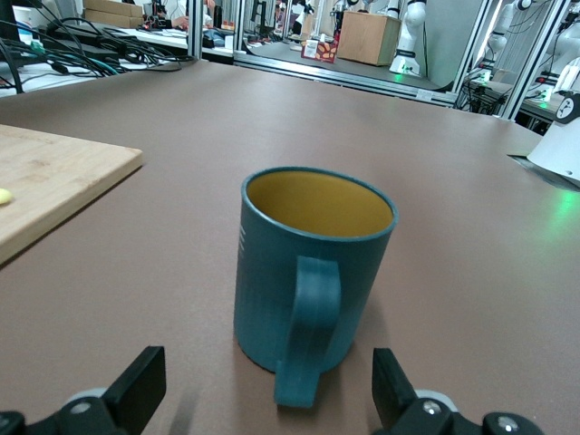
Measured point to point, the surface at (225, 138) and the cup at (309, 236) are 441 millimetres apart.
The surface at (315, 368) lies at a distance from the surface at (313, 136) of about 536 millimetres.
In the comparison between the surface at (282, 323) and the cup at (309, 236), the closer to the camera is the cup at (309, 236).
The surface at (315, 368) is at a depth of 147 millimetres.
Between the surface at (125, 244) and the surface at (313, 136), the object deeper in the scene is the surface at (313, 136).
